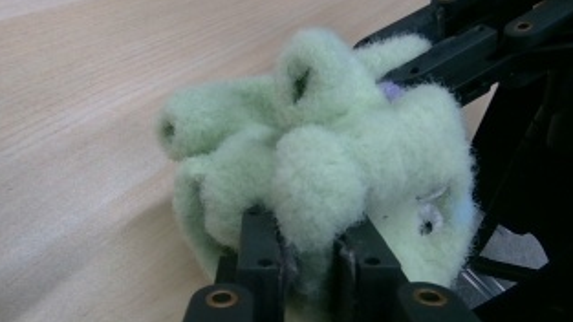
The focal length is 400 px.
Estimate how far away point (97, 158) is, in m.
0.141
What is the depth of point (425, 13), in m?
0.145
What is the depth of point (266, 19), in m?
0.229
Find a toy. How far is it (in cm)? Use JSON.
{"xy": [310, 141], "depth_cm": 8.6}
